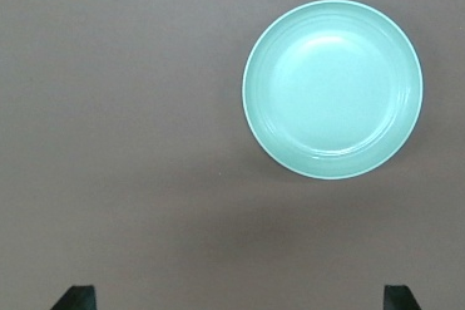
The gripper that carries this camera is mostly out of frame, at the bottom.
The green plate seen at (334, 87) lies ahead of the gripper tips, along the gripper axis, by 0.391 m.
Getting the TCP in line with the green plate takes 0.079 m to the right and 0.056 m up.
